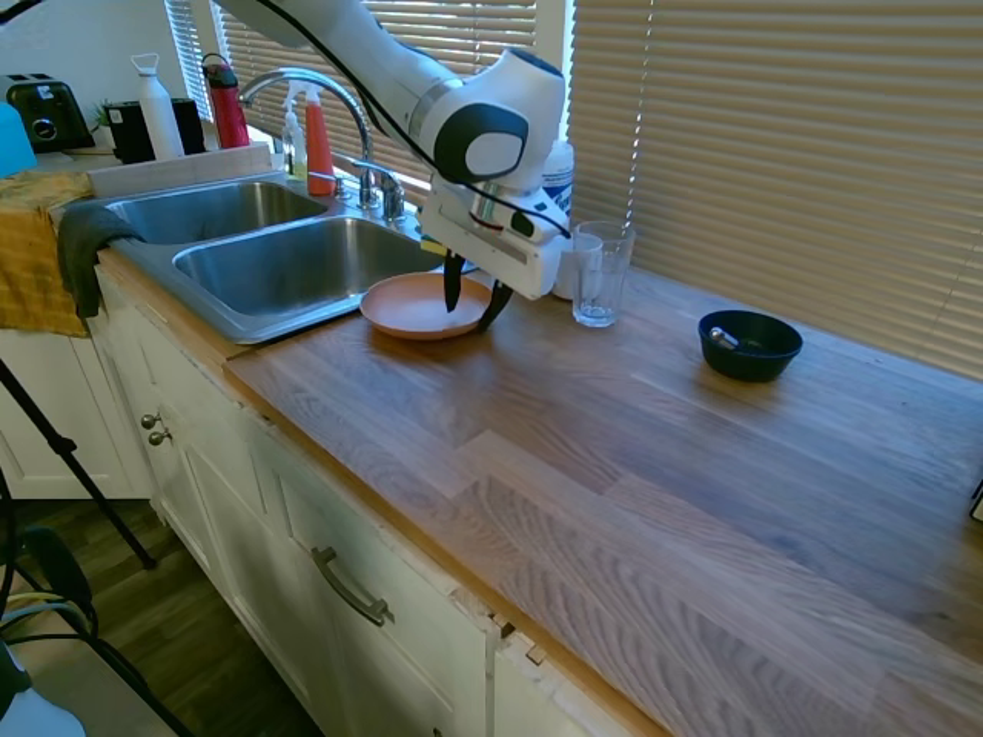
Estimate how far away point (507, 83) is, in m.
0.600
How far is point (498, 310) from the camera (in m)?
0.800
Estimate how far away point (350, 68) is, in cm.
59.4
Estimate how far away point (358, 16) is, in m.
0.561
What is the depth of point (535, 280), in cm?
72.5
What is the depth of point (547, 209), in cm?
70.8
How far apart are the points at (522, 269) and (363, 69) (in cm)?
27.5
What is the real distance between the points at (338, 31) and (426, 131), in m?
0.114
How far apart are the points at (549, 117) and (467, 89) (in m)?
0.100
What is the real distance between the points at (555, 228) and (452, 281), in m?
0.184
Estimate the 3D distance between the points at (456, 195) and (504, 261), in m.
0.101
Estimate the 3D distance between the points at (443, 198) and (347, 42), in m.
0.229
